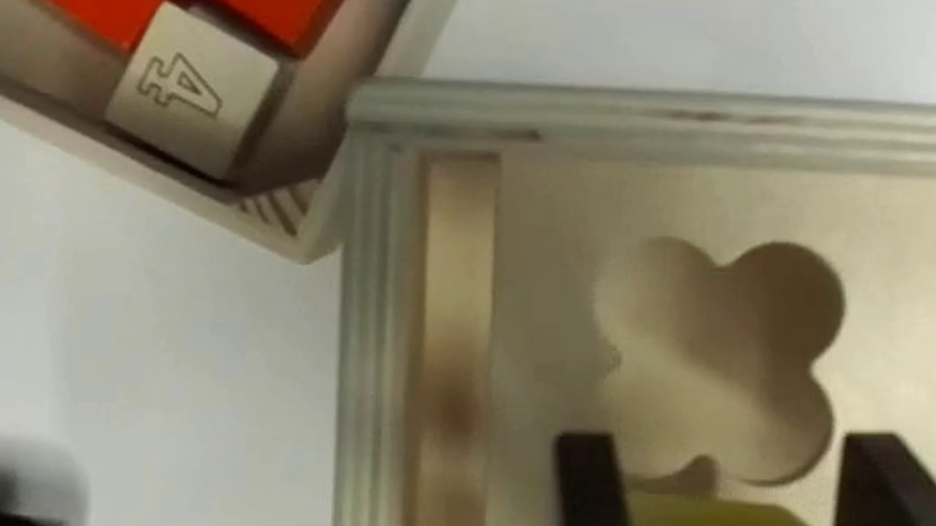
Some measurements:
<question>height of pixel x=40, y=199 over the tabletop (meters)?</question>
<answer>It's 0.000 m up.</answer>
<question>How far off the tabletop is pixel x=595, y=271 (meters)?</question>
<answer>It's 0.135 m up.</answer>
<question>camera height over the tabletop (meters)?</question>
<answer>It's 0.340 m up.</answer>
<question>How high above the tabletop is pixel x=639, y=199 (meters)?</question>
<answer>It's 0.136 m up.</answer>
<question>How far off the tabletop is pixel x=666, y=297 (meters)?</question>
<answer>Its height is 0.131 m.</answer>
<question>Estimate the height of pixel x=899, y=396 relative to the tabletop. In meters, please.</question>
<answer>It's 0.134 m up.</answer>
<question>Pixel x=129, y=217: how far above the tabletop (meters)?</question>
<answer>Its height is 0.000 m.</answer>
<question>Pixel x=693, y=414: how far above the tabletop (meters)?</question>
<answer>Its height is 0.131 m.</answer>
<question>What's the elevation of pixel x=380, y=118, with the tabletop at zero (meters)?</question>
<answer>It's 0.145 m up.</answer>
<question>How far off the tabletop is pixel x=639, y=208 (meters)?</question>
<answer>Its height is 0.136 m.</answer>
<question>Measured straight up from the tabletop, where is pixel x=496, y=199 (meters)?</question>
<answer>It's 0.136 m up.</answer>
